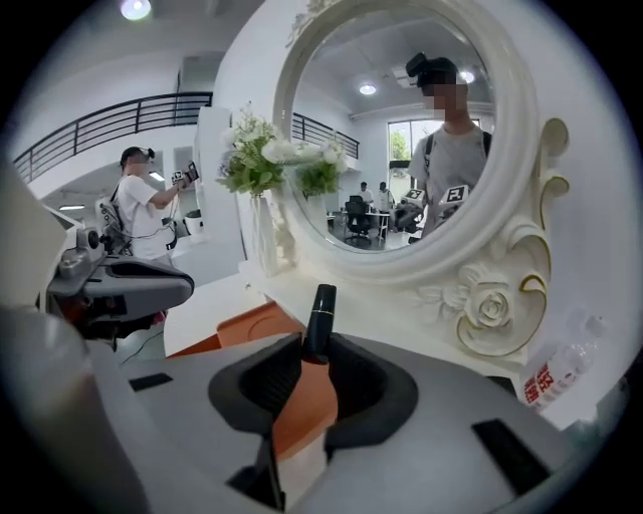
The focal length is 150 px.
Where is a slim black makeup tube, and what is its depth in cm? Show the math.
Position in the image: (322, 317)
Edges: (308, 320), (332, 324)
Size in pixels = sqrt((332 - 308)**2 + (324 - 320)**2) = 24 px
Actual size ~ 2.0 cm
Depth = focal length * actual size / size in pixels = 150 * 2.0 / 24 = 12.5 cm
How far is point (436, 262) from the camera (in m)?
0.165
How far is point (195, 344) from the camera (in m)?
0.224
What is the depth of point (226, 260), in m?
1.215
